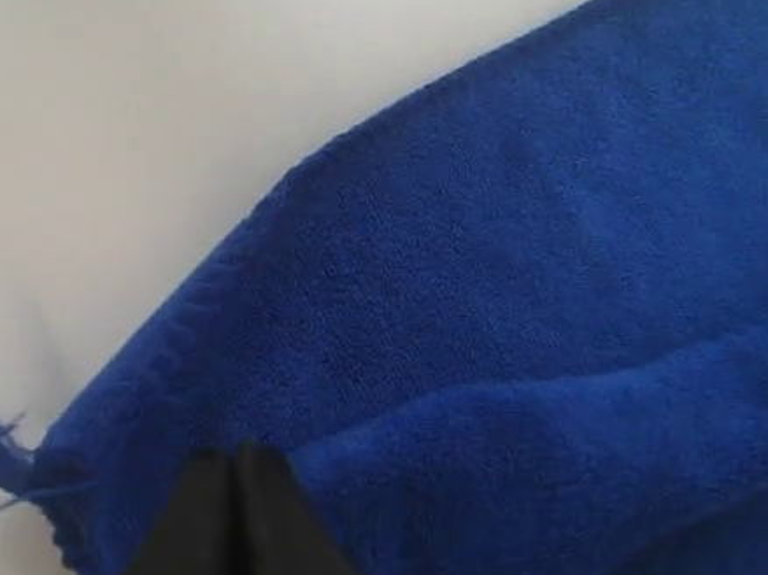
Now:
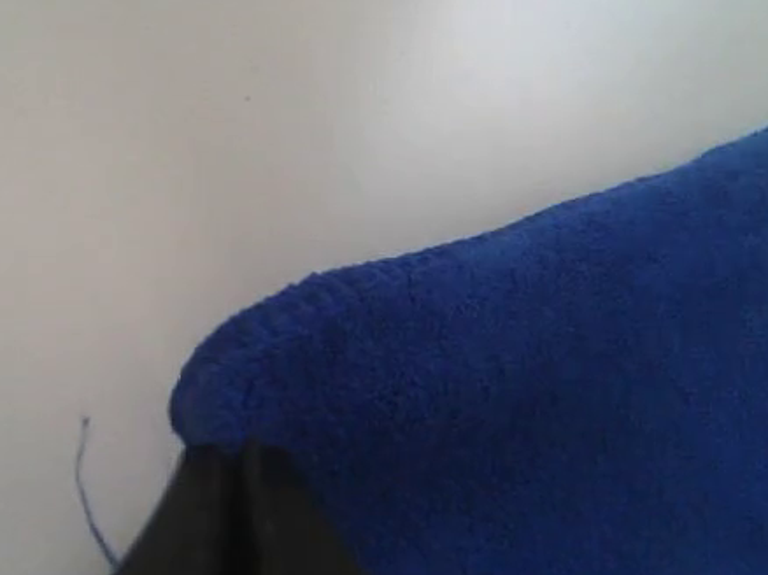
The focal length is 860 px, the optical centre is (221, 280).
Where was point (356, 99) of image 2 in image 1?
out of view
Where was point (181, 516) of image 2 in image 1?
on the gripper
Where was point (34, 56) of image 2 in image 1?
out of view
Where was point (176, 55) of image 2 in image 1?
out of view
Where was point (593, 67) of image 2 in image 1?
out of view
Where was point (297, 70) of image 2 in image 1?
out of view
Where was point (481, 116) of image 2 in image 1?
out of view
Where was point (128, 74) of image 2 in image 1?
out of view
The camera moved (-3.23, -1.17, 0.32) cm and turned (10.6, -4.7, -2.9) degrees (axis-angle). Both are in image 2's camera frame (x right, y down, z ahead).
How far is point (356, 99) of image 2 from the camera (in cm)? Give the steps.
In image 1: out of view, so can't triangulate
Depth by eye ~ 20.3 cm
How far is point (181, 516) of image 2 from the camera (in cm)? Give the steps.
In image 1: it moves with the camera, so can't triangulate
Depth by eye ~ 9.4 cm
